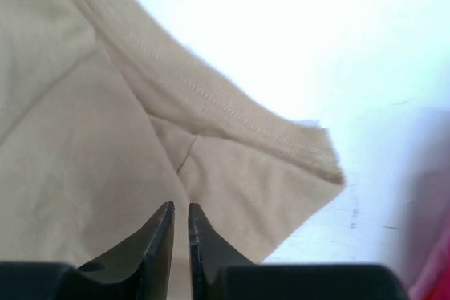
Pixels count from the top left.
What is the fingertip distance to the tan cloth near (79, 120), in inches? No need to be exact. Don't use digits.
three inches
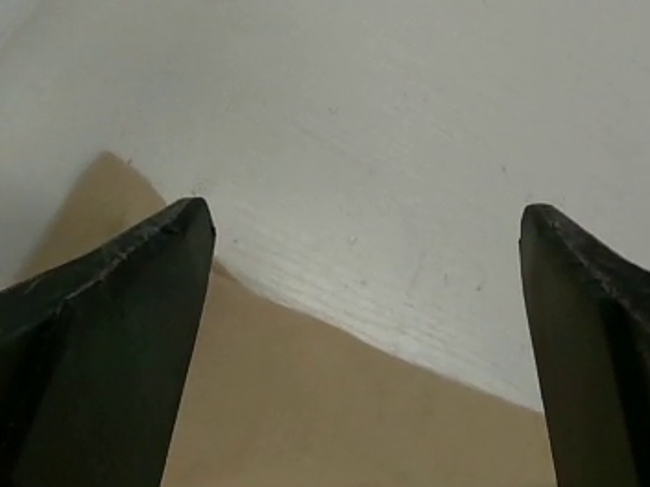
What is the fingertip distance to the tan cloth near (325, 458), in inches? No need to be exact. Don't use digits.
eight inches
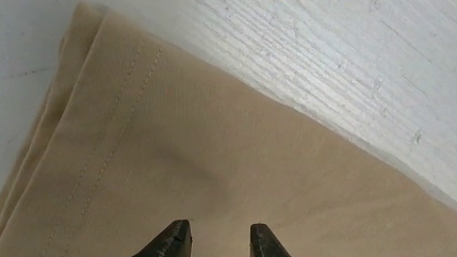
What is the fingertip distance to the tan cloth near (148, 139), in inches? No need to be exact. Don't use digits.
two inches
